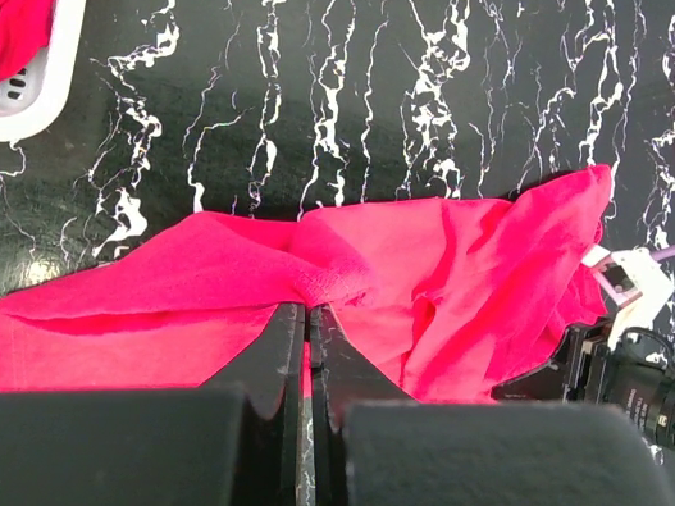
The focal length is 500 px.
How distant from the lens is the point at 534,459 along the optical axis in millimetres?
32

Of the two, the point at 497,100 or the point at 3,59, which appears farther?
the point at 497,100

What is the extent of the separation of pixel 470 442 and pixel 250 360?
6.6cm

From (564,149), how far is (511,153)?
7.3 cm

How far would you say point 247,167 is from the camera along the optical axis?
431 millimetres

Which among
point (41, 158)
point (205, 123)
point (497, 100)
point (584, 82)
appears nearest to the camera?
point (41, 158)

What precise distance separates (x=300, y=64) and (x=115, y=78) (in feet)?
0.519

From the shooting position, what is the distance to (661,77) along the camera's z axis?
2.027 feet

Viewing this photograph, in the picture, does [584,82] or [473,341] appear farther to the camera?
[584,82]

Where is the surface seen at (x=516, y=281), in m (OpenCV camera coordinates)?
(0.175, 0.027, 0.495)

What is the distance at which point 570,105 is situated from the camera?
0.564 meters

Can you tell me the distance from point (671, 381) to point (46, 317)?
1.471ft

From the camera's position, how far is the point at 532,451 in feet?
0.105

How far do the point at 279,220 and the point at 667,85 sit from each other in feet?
1.715

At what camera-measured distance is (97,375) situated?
1.059ft

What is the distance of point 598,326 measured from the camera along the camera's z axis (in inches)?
16.18

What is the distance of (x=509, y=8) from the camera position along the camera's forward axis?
1.743 ft

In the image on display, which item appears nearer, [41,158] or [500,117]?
[41,158]

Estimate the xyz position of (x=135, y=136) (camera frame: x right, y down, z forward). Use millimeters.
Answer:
(-164, -95, 396)

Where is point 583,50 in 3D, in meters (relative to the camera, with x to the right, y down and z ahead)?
(0.279, -0.230, 0.571)

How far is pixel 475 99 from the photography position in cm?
51.8

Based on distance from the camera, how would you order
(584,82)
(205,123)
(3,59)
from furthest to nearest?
(584,82), (205,123), (3,59)

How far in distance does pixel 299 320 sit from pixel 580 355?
355 mm
